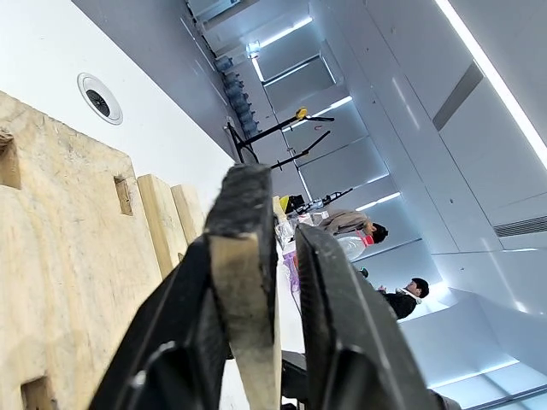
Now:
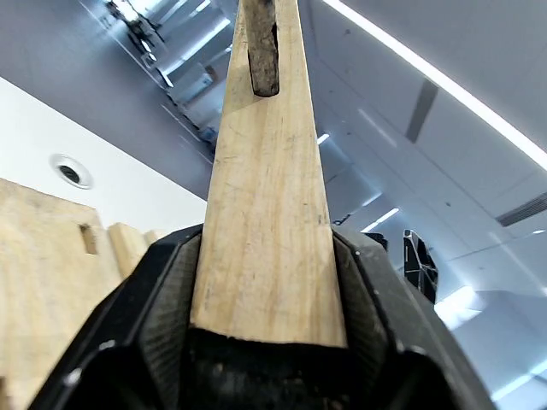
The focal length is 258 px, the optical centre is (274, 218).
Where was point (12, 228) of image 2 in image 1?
[44, 178]
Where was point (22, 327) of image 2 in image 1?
[58, 312]
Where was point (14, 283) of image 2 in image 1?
[48, 253]
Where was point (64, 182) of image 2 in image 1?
[93, 113]
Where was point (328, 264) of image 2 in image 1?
moved
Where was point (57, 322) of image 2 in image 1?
[95, 302]
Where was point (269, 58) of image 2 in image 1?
moved
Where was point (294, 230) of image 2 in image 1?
moved
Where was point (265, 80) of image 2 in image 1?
moved
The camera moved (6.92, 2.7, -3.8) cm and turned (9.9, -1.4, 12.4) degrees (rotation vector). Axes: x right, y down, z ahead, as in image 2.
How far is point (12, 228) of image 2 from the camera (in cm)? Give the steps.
In image 1: (44, 178)
Lens distortion: small
Without the rotation = (44, 178) rotated by (-9.9, 1.4, -12.4) degrees = (56, 272)
Shift in x = 56 − 12 = 44 px
Pixels from centre = 56 − 274 = -218 px
Depth = (focal length × move right − pixels from centre × move ahead) ÷ shift = (258 × 6.92 − (-218) × (-3.8)) ÷ 44 = (1785.36 − 828.4) ÷ 44 = 956.96 ÷ 44 = 21.7 cm
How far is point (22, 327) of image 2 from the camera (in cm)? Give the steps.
In image 1: (58, 312)
Lens distortion: small
Without the rotation = (58, 312) rotated by (-9.9, 1.4, -12.4) degrees = (80, 413)
Shift in y = 413 − 327 = 86 px
Pixels from centre = 413 − 218 = 195 px
Depth = (focal length × move down − pixels from centre × move ahead) ÷ shift = (258 × 2.7 − 195 × (-3.8)) ÷ 86 = (696.6 − (-741)) ÷ 86 = 1437.6 ÷ 86 = 16.7 cm
